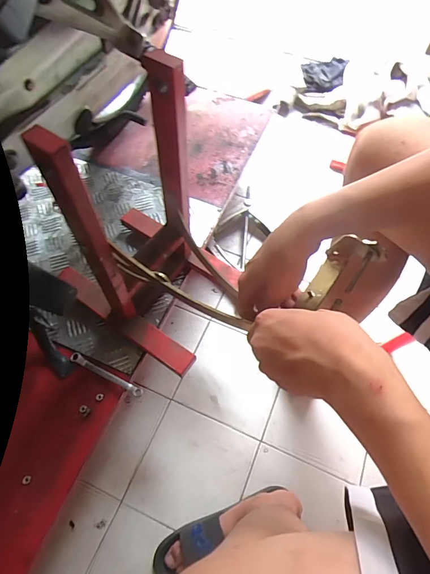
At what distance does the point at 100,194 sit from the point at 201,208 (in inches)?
8.50

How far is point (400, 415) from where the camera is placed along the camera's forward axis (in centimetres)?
21.1

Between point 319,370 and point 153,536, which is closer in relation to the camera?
point 319,370

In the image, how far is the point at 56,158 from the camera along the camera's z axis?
0.297 meters

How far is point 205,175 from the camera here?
2.627 feet

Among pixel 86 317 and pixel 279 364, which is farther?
pixel 86 317

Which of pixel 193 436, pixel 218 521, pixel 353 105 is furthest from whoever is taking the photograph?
pixel 353 105

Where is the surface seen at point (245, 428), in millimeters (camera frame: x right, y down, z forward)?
(62, 284, 708)

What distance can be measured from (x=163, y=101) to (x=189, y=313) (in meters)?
0.498

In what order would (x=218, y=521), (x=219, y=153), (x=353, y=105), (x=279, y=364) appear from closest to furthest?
(x=279, y=364) < (x=218, y=521) < (x=219, y=153) < (x=353, y=105)

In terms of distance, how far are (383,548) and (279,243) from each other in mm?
241

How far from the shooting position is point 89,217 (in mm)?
365

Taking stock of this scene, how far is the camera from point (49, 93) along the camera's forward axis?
18.18 inches

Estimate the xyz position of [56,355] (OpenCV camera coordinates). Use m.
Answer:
(-0.259, 0.112, 0.578)

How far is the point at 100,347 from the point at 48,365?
0.085 metres

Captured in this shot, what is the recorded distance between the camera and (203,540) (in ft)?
1.880

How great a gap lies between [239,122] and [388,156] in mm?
602

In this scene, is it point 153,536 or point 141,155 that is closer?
point 153,536

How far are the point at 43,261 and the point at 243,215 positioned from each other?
0.497 m

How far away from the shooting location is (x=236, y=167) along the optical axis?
0.819 metres

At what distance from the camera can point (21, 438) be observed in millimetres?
526

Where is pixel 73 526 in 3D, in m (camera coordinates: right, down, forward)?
(-0.243, 0.411, 0.605)

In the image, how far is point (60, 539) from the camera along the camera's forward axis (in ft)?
1.947
